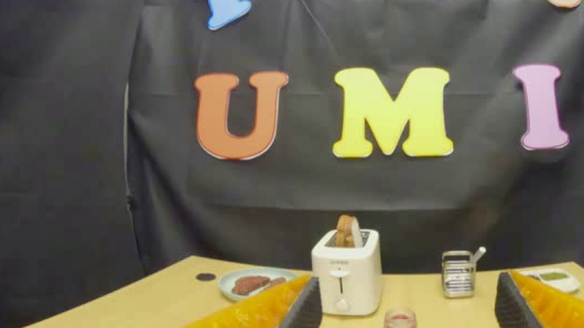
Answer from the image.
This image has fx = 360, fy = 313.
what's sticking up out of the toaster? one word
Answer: Bread
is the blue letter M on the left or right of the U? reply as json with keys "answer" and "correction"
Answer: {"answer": "right", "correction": "the M is yellow, not blue"}
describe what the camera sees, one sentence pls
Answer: A light wooden table with a white toaster holding bread, a plate of brown food, a small metal container and a small jar, in front of a black cloth with big colored letters, with orange gripper fingers at the bottom.
Which is further off, the small metal container located at (457,273) or the point located at (227,285)?
Answer: point located at (227,285)
